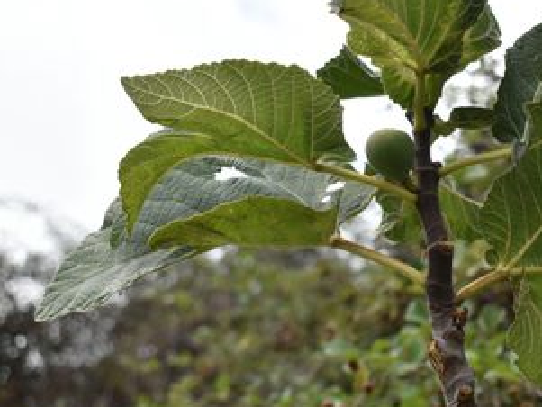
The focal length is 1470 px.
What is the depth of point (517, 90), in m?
0.82
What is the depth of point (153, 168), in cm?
78.8
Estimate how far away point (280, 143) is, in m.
0.80
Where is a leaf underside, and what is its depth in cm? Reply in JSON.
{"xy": [198, 224], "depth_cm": 76.8}
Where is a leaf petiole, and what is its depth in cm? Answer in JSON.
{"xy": [366, 180], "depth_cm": 79.7}
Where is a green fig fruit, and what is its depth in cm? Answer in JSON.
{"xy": [391, 153], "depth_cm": 77.9}
